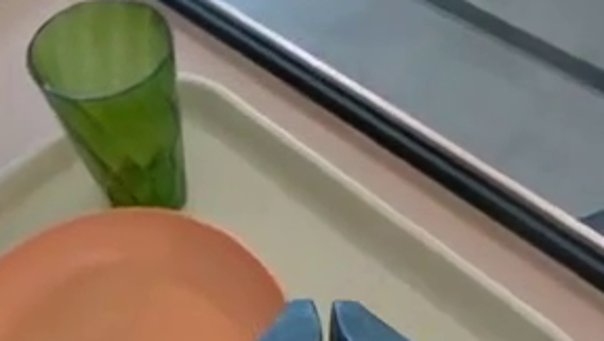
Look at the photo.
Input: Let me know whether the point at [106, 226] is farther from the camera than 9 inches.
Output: Yes
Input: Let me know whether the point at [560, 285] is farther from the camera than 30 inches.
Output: No
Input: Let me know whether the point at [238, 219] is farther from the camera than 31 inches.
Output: No
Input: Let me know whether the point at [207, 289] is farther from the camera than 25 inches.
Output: No
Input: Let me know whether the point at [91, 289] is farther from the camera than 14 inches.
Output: Yes
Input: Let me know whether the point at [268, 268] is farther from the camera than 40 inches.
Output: No
